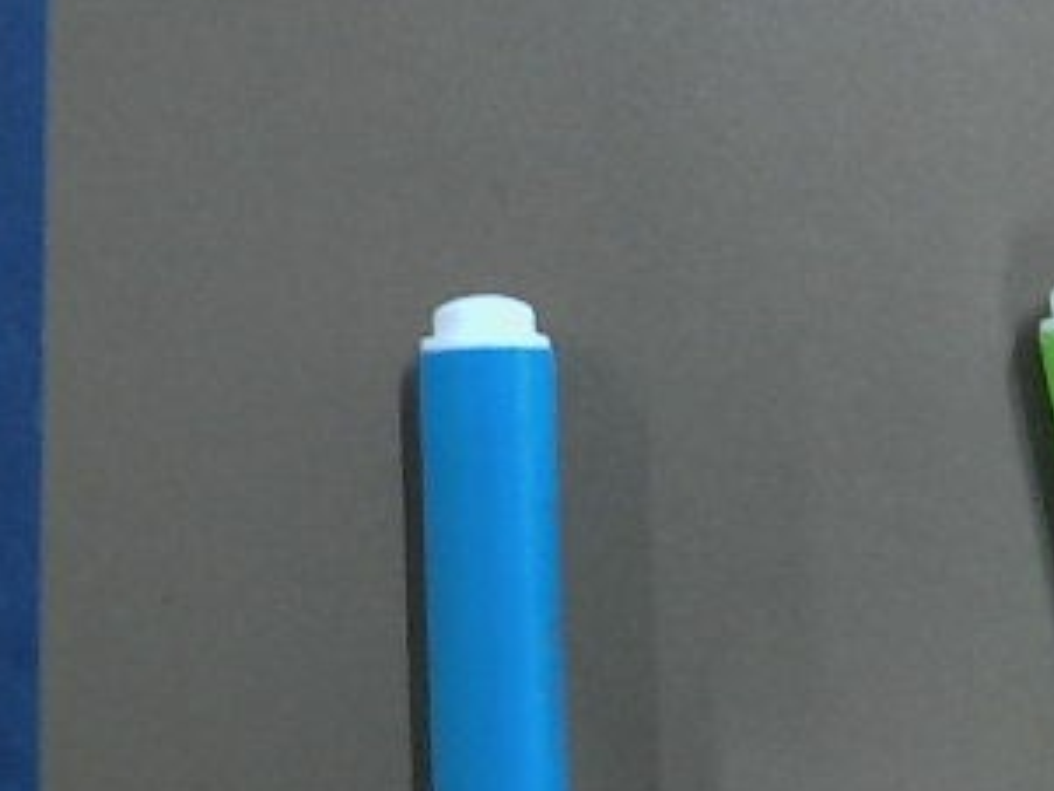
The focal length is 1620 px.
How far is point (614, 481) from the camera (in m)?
0.194
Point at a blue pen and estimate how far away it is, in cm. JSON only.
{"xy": [484, 362], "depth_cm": 18.3}
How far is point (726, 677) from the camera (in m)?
0.191
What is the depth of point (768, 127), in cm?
19.8
